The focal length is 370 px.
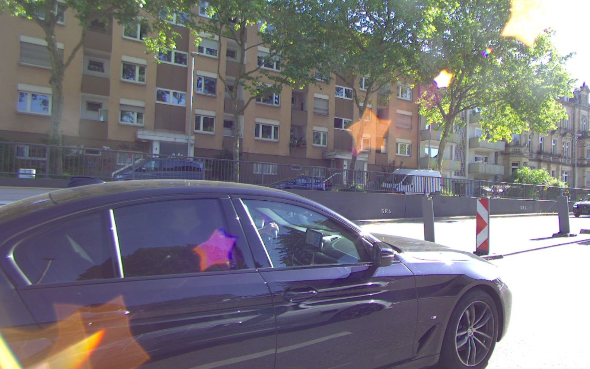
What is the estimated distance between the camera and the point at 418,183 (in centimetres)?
2917

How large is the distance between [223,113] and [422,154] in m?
20.6

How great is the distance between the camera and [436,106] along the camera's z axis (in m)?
33.5

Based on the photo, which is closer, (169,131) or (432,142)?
(169,131)

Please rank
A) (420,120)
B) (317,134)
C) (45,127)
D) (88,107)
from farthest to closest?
(420,120) > (317,134) > (88,107) > (45,127)

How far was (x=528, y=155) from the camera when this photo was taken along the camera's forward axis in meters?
47.5

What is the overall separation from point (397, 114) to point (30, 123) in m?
29.6

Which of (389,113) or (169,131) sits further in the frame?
(389,113)

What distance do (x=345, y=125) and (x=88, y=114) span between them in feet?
68.2

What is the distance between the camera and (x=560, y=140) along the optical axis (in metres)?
52.2

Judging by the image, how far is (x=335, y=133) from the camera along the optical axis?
32887mm

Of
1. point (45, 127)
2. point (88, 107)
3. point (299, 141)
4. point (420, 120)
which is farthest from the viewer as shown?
point (420, 120)

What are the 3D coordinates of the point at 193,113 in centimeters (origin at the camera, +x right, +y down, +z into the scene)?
(-736, -497, 2704)

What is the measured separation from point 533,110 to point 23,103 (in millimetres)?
33839

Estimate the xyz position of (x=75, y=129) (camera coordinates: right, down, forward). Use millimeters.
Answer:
(-13679, -3328, 23414)

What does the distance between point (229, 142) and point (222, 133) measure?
80 cm

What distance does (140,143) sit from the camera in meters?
25.2

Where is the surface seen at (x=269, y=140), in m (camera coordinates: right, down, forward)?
(-2.05, -3.43, 29.69)

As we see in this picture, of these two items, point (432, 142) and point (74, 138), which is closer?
point (74, 138)

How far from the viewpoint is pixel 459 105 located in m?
33.3

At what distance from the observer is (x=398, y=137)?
119ft

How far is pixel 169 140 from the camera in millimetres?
24184

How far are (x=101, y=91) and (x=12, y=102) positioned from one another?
4608 millimetres
